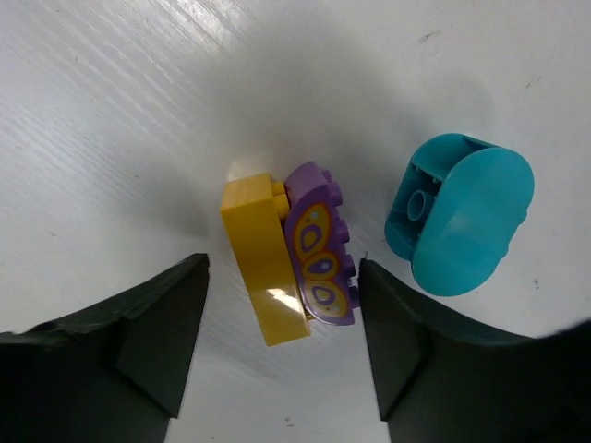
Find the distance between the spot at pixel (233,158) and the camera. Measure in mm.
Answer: roughly 148mm
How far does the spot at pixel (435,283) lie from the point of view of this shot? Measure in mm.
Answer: roughly 147mm
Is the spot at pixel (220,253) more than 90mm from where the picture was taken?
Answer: yes
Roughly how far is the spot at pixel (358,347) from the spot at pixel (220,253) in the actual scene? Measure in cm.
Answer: roughly 9.3cm
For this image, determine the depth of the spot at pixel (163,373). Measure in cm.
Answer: roughly 10.2cm
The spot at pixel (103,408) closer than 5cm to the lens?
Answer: no
